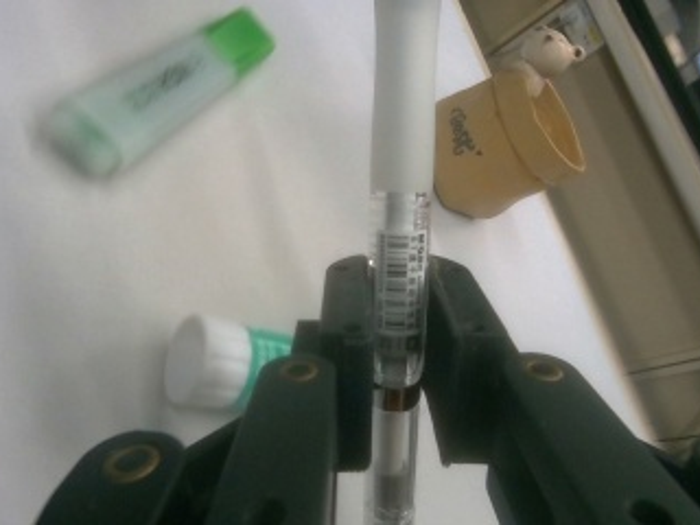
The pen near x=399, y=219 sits 8 cm from the camera.
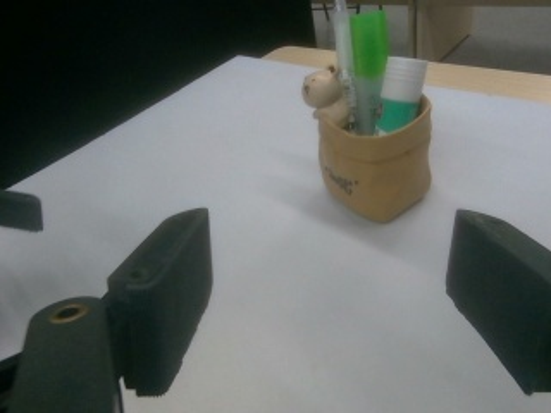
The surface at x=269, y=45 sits 128 cm from the camera.
